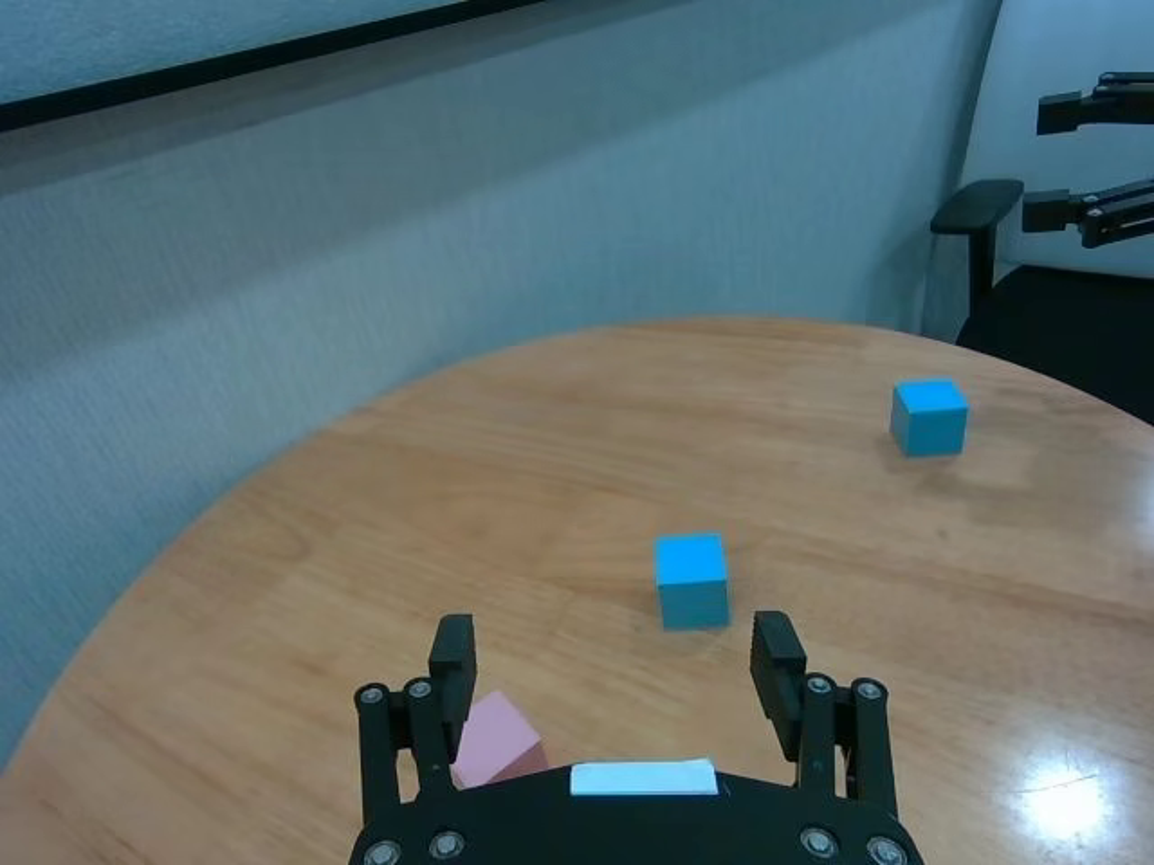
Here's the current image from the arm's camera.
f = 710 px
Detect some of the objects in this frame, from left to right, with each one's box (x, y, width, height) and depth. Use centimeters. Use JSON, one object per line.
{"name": "pink cube", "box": [453, 692, 95, 97], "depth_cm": 25.4}
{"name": "blue cube", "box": [656, 533, 74, 96], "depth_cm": 30.9}
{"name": "blue cube", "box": [891, 380, 77, 78], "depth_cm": 37.4}
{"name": "black office chair", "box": [930, 74, 224, 349], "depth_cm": 104.5}

